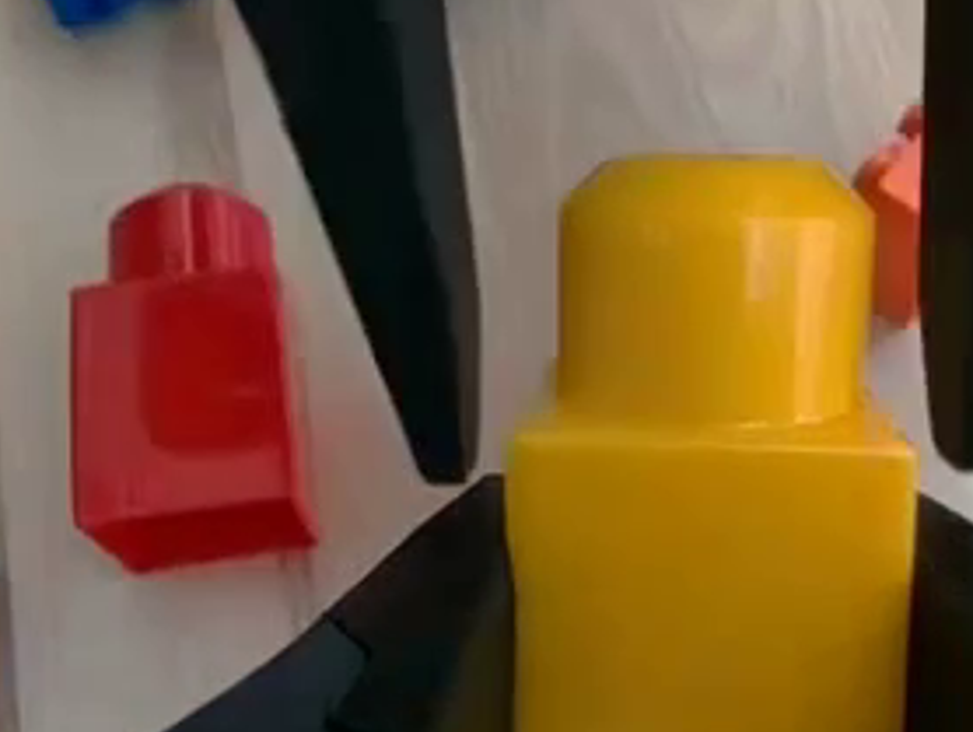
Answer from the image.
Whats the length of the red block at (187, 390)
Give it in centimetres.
5.7
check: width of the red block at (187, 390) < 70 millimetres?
Yes.
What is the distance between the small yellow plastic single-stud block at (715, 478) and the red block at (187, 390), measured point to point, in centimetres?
10.3
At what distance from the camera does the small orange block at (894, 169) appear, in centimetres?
19.5
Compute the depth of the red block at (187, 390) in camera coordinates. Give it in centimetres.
16.3
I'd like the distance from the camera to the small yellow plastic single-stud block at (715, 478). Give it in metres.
0.084
